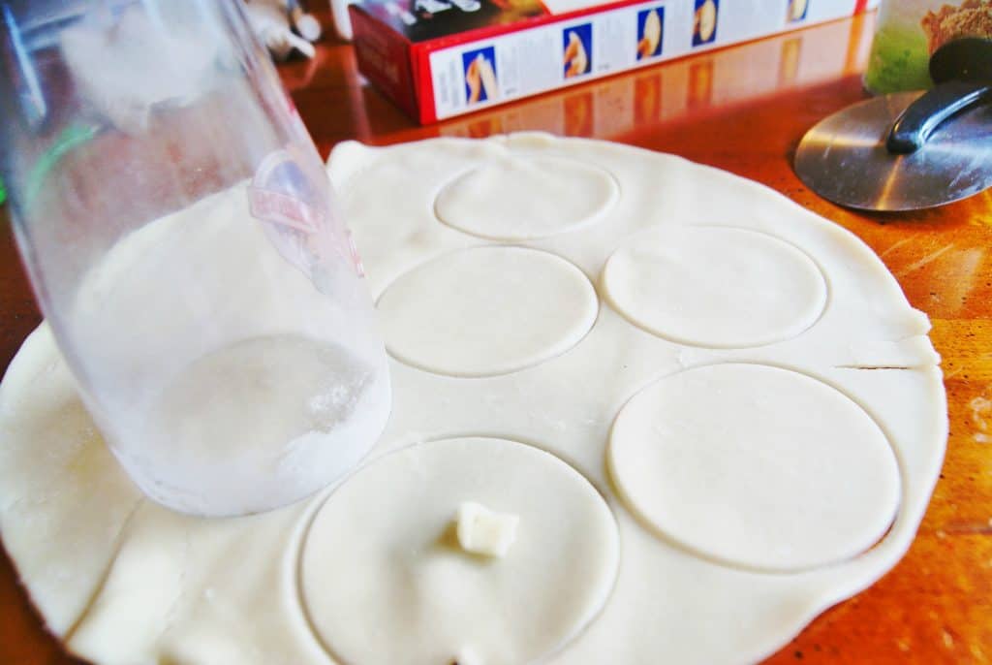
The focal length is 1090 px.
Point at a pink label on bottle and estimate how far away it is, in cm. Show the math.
Location: (296, 214)
Endpoints: (259, 165), (359, 276)
Apparent size = √((359 - 259)² + (276 - 165)²) = 149 px
Actual size ≈ 4.0 cm
Distance from the camera = focal length × actual size / apparent size = 1090 × 4.0 / 149 = 29.3 cm
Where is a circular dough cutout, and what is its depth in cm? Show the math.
Location: (755, 467)
Endpoints: (612, 435), (898, 499)
Apparent size = √((898 - 612)² + (499 - 435)²) = 293 px
Actual size ≈ 7.5 cm
Distance from the camera = focal length × actual size / apparent size = 1090 × 7.5 / 293 = 27.9 cm
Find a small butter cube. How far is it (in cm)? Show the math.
Location: (485, 530)
Endpoints: (457, 517), (511, 542)
Apparent size = √((511 - 457)² + (542 - 517)²) = 60 px
Actual size ≈ 1.5 cm
Distance from the camera = focal length × actual size / apparent size = 1090 × 1.5 / 60 = 27.2 cm
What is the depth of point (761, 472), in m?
0.277
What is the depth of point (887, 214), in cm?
37.2
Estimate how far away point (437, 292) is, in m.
0.345
